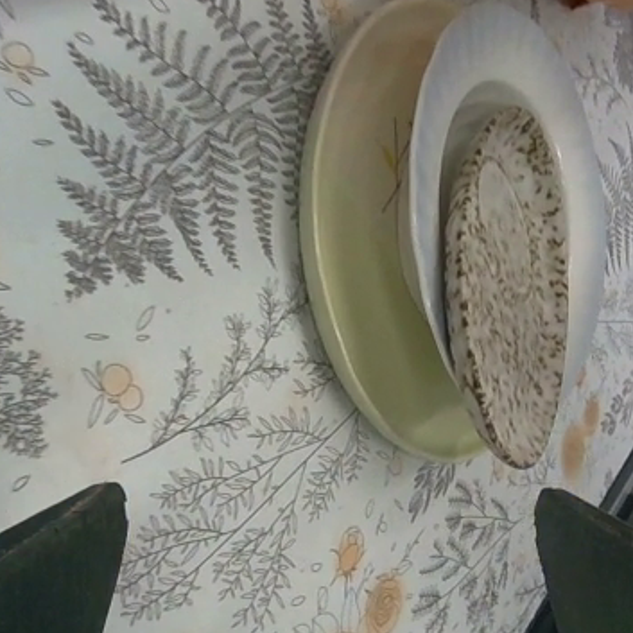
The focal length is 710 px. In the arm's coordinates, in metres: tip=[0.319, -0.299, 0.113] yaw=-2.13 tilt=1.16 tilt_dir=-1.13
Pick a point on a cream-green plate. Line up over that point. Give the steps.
Cream-green plate: at (372, 325)
Going straight down, the gripper lands at: (91, 479)
Gap right in the picture ~ 0.120 m
Gap up in the picture ~ 0.057 m
Picture right, in the arm's axes = (cos(yaw), sin(yaw)) = (cos(-2.13), sin(-2.13)) = (-0.531, -0.848)
Picture up, in the arm's axes = (-sin(yaw), cos(yaw)) = (0.848, -0.531)
Move = gap right * picture right + gap up * picture up = 0.120 * (-0.531, -0.848) + 0.057 * (0.848, -0.531) = (-0.015, -0.132) m
New position = tip + move = (0.319, -0.299) + (-0.015, -0.132) = (0.304, -0.431) m
Length of the move = sqrt((-0.015)**2 + (-0.132)**2) = 0.133 m
Already lined up (within 0.02 m)? 0.133 >= 0.02, so no
